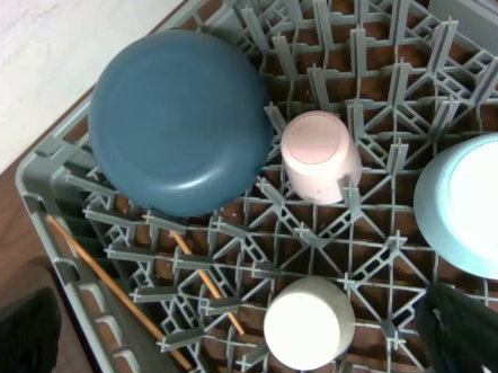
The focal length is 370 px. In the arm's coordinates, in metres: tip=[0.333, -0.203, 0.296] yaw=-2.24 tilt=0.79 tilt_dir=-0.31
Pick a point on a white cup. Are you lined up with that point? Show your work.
White cup: pixel (310, 314)
Spot straight below the gripper: (322, 303)
Gap right in the picture ≈ -0.010 m
Gap up in the picture ≈ -0.008 m
Picture right, in the arm's axes = (cos(yaw), sin(yaw)) = (cos(-2.24), sin(-2.24)) = (-0.620, -0.784)
Picture up, in the arm's axes = (-sin(yaw), cos(yaw)) = (0.784, -0.620)
Move = gap right × picture right + gap up × picture up = -0.010 × (-0.620, -0.784) + (-0.008) × (0.784, -0.620) = (0.000, 0.013) m
Goal = tip + move = (0.333, -0.203) + (0.000, 0.013) = (0.333, -0.190) m
Distance to move = √(0.000² + 0.013²) = 0.013 m
Lined up (within 0.02 m)? 0.013 < 0.02, so yes
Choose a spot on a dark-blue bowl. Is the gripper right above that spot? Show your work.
Dark-blue bowl: pixel (180, 126)
Spot straight below the gripper: (322, 303)
Gap right in the picture ≈ -0.122 m
Gap up in the picture ≈ 0.161 m
Picture right, in the arm's axes = (cos(yaw), sin(yaw)) = (cos(-2.24), sin(-2.24)) = (-0.620, -0.784)
Picture up, in the arm's axes = (-sin(yaw), cos(yaw)) = (0.784, -0.620)
Move = gap right × picture right + gap up × picture up = -0.122 × (-0.620, -0.784) + 0.161 × (0.784, -0.620) = (0.202, -0.004) m
Goal = tip + move = (0.333, -0.203) + (0.202, -0.004) = (0.535, -0.207) m
Distance to move = √(0.202² + (-0.004)²) = 0.202 m
Lined up (within 0.02 m)? 0.202 ≥ 0.02, so no
